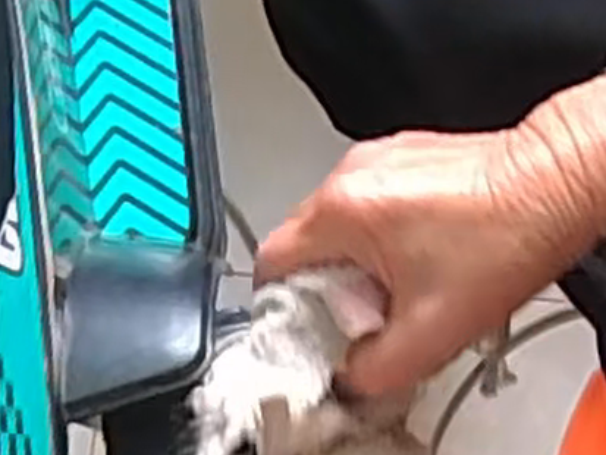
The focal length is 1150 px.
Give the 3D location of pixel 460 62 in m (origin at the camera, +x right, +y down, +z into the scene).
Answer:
(0.065, -0.069, 0.472)

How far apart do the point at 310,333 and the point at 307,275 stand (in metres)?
0.019

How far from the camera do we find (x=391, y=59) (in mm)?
498

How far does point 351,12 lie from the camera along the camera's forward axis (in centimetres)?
50.3

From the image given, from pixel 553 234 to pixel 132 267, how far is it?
17.0 cm

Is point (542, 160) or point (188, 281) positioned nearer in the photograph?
point (542, 160)

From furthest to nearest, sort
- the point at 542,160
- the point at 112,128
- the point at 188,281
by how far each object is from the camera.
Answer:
the point at 112,128, the point at 188,281, the point at 542,160

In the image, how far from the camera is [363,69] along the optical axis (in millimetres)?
516

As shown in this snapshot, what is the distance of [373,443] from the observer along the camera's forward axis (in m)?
0.391

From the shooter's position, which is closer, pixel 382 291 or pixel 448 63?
pixel 382 291

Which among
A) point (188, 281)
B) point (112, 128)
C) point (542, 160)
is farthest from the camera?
point (112, 128)

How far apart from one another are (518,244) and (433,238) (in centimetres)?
2.7

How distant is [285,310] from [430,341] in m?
0.049

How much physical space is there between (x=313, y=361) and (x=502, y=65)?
157 mm

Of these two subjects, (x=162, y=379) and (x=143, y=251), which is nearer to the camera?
(x=162, y=379)

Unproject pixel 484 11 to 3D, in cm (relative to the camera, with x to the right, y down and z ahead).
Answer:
(7.3, -8.7, 45.7)

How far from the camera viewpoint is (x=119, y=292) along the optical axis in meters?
0.430

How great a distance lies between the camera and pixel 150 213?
1.578 ft

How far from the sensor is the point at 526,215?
0.356 m

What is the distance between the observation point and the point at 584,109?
0.371 m

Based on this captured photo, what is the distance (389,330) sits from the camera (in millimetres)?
371

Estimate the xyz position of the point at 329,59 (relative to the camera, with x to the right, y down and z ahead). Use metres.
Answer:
(0.012, -0.078, 0.532)
